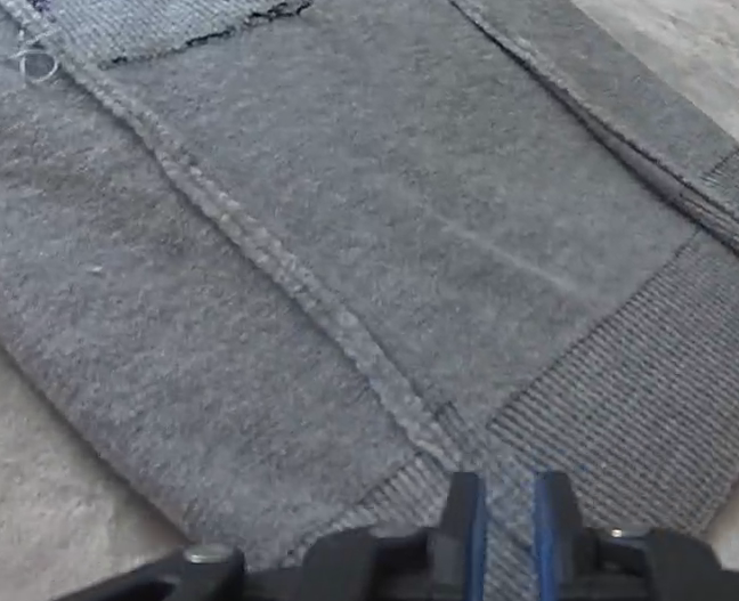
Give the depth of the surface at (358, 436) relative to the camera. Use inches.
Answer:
roughly 7.4 inches
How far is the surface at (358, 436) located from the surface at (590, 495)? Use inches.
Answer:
roughly 2.3 inches
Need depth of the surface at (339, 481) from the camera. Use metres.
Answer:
roughly 0.177 metres
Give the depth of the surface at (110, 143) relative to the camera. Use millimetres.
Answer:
roughly 222 millimetres
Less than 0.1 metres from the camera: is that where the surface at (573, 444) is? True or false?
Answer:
false
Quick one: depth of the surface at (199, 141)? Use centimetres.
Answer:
roughly 24.4 centimetres
